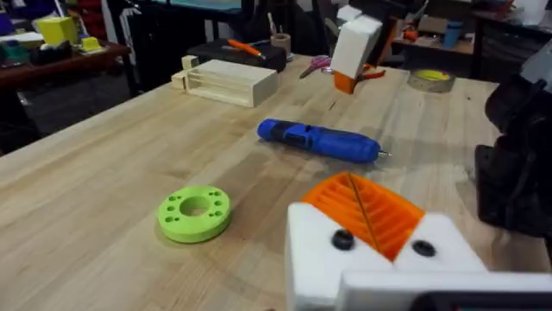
Depth estimate for the surface at (88, 37), please.
Answer: Approximately 145.9 centimetres.
For this image, determine the depth of the surface at (62, 151).
Answer: Approximately 53.3 centimetres.
What is the direct line distance between the surface at (522, 170) and the surface at (379, 74)?
Answer: Approximately 51.5 centimetres.
How far would I have to move to get from the surface at (62, 151) to the surface at (34, 12) in a straight line?
Answer: Approximately 194.6 centimetres.
How far do you reckon the surface at (436, 103) is from the surface at (197, 185)?
Answer: Approximately 55.6 centimetres.
How far does the camera sit from the surface at (379, 74)?
Answer: Approximately 84.3 centimetres.
I want to know how far the surface at (522, 170) is from the camera.
Answer: Approximately 38.9 centimetres.
